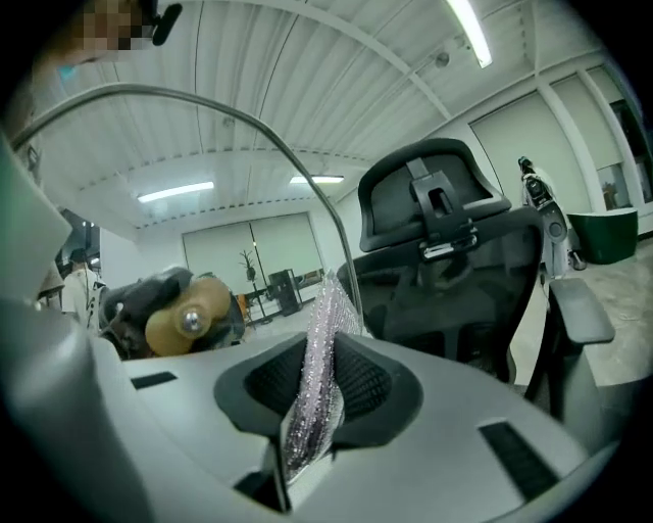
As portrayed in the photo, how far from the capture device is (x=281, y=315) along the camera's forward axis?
3499mm

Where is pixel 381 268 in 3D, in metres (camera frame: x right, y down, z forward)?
(0.117, 0.022, 0.305)

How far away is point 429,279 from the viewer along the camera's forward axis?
27.9cm

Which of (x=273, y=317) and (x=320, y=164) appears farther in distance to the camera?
(x=273, y=317)

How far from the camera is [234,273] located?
344.3 centimetres

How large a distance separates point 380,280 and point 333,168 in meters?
3.278

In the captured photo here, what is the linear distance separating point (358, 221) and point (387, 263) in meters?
4.196

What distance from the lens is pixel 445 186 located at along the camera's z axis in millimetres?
196

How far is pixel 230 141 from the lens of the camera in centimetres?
161.1

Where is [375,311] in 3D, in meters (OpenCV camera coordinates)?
(0.132, 0.137, 0.371)

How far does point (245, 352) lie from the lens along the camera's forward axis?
0.212 ft

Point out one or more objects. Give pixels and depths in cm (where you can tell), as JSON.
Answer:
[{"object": "scrub cloth", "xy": [315, 383], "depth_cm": 8.1}, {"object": "knob", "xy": [187, 317]}]

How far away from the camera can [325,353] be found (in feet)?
0.308

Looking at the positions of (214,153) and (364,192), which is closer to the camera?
(364,192)

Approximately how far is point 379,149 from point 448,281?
357.4 cm

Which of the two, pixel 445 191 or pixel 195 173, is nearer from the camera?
pixel 445 191

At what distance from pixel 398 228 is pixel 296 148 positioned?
8.943 feet

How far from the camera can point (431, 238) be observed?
21.6 cm
